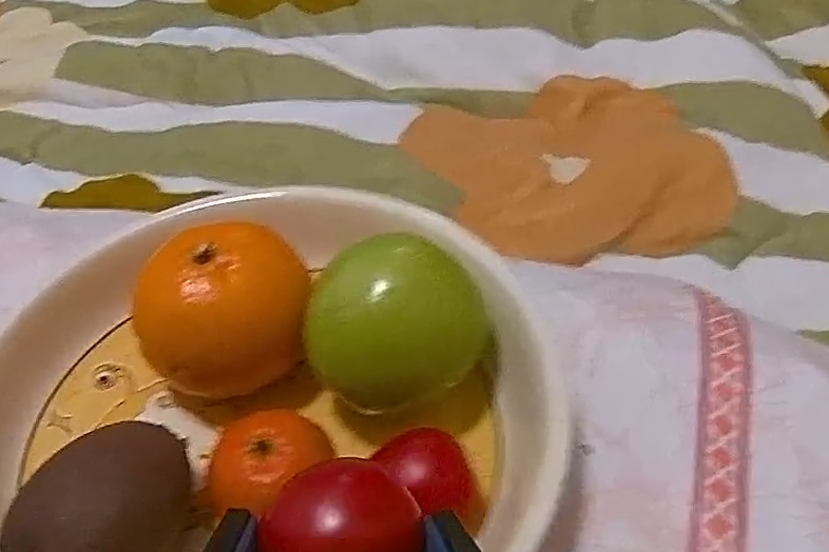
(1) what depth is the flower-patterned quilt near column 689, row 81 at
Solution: roughly 62 cm
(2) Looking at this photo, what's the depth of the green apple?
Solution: roughly 22 cm
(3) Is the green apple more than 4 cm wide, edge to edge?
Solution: yes
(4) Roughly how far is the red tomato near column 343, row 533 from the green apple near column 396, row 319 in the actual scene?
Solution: roughly 10 cm
